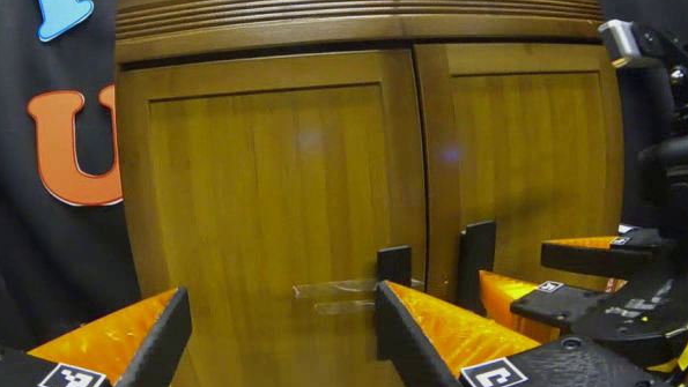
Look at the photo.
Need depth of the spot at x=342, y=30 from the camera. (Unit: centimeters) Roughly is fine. 28 centimeters
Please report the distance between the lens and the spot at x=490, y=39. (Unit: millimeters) 304 millimeters
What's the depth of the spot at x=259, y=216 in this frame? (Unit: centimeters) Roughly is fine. 30 centimeters
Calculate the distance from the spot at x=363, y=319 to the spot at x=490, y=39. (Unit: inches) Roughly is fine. 13 inches
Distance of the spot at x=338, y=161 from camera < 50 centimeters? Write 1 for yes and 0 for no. 1
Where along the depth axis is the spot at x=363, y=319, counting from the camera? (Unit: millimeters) 339 millimeters
